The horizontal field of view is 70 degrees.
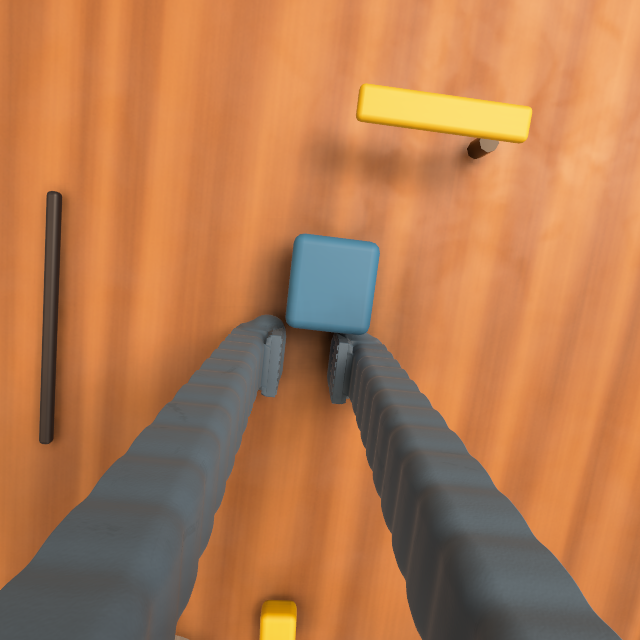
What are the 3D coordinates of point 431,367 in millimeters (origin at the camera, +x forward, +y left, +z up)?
(319, -78, -33)

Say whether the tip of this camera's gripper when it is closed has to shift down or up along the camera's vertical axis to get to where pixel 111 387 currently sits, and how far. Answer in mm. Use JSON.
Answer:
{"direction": "down", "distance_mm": 22}

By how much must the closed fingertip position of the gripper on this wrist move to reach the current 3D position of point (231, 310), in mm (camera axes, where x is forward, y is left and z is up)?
(7, 51, 31)

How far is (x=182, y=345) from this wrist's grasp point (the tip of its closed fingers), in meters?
0.086

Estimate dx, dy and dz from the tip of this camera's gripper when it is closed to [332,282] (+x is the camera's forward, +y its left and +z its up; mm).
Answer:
(-43, -16, 46)

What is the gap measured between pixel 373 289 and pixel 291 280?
1.87 inches

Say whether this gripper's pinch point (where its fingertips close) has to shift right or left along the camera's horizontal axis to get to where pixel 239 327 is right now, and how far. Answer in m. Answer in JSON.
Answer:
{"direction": "left", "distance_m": 0.042}

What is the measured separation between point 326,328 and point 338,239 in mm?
51

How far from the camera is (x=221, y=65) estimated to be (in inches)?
11.22

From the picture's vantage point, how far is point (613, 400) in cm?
32.7

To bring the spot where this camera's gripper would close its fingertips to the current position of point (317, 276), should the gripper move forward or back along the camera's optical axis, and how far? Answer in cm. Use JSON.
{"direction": "back", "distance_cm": 4.4}

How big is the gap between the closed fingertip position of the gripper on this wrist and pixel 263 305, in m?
0.046

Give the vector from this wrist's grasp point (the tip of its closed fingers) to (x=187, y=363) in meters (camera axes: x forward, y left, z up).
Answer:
(0.011, 0.082, -0.005)

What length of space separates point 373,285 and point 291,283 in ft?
0.154

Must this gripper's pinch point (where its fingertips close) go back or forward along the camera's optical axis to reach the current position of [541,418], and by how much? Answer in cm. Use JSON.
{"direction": "forward", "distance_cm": 2.6}

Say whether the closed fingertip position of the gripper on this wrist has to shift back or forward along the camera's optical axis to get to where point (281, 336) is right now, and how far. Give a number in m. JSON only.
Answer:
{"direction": "back", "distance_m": 0.035}

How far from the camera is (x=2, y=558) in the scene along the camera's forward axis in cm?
33.1

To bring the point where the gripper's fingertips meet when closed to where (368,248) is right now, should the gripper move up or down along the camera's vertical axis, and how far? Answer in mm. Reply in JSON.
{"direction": "up", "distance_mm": 65}

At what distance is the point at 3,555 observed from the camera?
1.085 feet

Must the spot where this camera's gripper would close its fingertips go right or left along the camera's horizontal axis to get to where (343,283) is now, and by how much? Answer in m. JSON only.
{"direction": "right", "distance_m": 0.022}
